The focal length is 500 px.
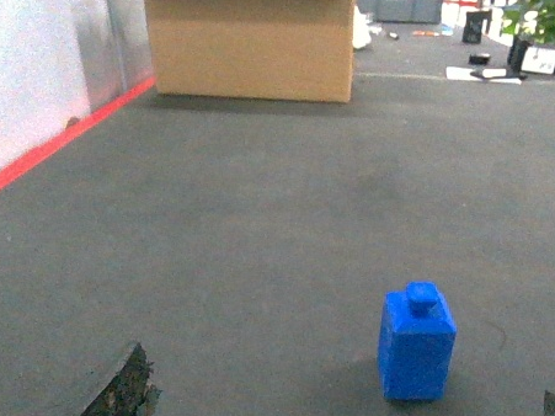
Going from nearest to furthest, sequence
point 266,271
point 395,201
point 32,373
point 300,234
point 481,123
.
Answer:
point 32,373
point 266,271
point 300,234
point 395,201
point 481,123

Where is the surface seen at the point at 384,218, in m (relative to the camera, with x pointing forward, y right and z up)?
(0.651, 0.141, -0.014)

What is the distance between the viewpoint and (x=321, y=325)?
0.449 meters

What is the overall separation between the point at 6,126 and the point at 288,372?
2.259 feet

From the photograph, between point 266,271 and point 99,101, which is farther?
point 99,101

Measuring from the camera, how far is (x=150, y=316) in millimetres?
468

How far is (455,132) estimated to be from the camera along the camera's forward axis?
0.992 meters

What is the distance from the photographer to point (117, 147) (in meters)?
0.913

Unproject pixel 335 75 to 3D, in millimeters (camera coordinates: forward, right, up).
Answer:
(1152, 132, 299)

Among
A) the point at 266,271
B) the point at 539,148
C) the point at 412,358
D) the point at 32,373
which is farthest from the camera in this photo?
the point at 539,148

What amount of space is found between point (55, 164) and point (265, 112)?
0.449m

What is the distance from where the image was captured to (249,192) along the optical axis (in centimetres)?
72.8

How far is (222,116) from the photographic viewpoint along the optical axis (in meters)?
1.081

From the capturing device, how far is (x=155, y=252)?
22.71 inches

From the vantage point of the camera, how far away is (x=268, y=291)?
1.648 feet

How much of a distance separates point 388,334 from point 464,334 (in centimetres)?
11.6

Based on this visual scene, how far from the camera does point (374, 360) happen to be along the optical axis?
405 mm

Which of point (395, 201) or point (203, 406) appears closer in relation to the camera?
point (203, 406)

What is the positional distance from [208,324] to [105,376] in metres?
0.379

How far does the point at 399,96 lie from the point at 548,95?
0.415 metres

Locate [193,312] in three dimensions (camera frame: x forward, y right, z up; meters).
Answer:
(0.473, -0.079, -0.099)

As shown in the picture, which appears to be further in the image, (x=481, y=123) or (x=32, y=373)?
(x=481, y=123)

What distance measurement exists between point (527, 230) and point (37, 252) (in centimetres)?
59.2
